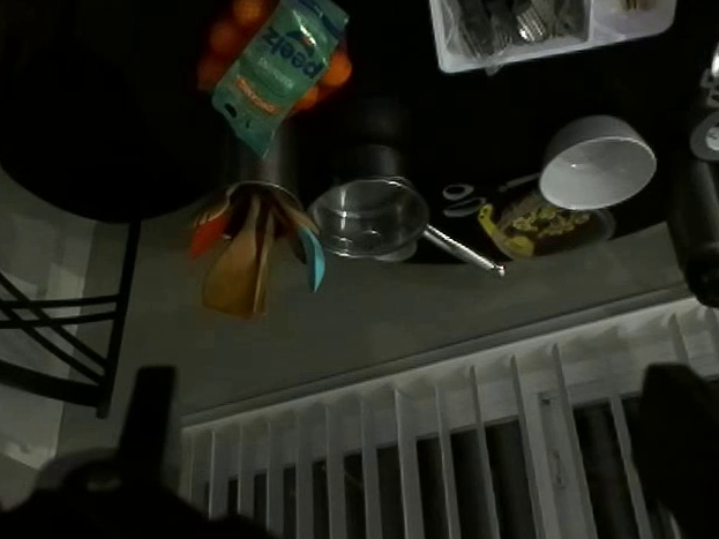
Looking at this photo, would you say the cutlery tray @ (x=592, y=15) is nearer to the camera than the pan @ (x=369, y=216)? Yes or no?
Yes.
How much is the distance from the bowl @ (x=597, y=162) to the cutlery tray @ (x=592, y=15), in m? No need to be exact. Reply in plain English.
distance from the bowl @ (x=597, y=162) to the cutlery tray @ (x=592, y=15) is roughly 0.3m
From the camera, how far is the bowl @ (x=597, y=162), in m? No need to be exact. Reply in plain English.
The camera sees the bowl @ (x=597, y=162) at a depth of 1.4m.
